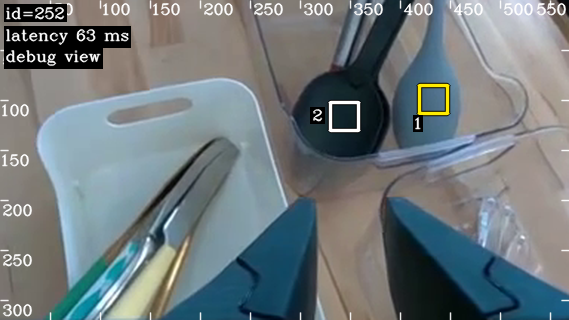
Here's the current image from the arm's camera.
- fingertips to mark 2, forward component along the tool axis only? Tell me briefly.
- 267 mm along the approach axis.
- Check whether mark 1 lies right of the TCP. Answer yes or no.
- yes
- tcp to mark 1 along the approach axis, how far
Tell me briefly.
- Close to 284 mm.
